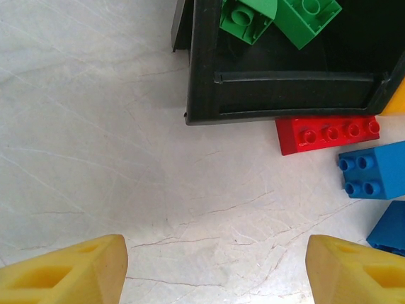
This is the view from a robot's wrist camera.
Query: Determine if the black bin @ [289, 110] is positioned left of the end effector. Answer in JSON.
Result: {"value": false}
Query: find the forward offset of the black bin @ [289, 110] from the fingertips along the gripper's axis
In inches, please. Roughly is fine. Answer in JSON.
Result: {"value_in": 3}
